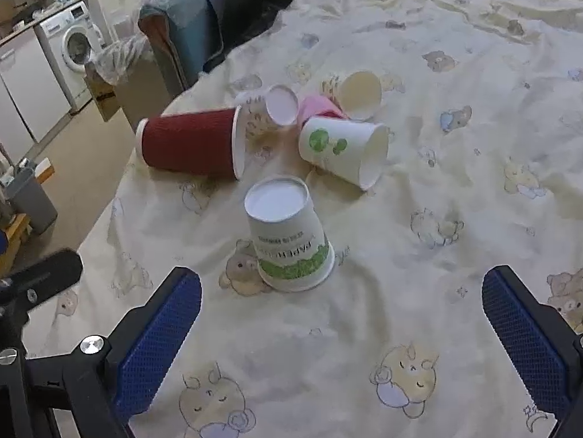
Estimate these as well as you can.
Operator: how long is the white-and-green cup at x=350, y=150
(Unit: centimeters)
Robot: 9.8 cm
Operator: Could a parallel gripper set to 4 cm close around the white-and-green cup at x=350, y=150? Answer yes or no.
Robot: no
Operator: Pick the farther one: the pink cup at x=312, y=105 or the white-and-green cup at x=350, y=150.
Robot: the pink cup
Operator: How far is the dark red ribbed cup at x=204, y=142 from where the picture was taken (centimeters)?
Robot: 37.6 cm
